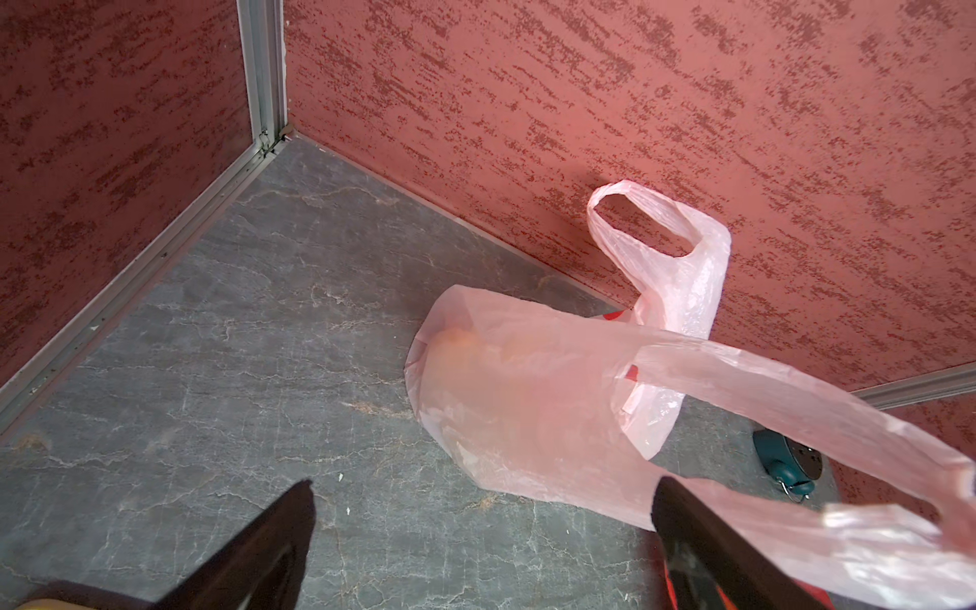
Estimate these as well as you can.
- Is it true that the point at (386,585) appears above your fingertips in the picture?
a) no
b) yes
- a) no
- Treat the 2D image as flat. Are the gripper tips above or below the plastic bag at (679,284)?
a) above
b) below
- b) below
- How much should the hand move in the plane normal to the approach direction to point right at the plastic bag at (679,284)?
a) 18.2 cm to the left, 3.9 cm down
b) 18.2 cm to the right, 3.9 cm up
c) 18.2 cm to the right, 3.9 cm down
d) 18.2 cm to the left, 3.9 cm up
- c) 18.2 cm to the right, 3.9 cm down
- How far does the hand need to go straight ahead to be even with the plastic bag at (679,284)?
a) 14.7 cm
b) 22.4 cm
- b) 22.4 cm
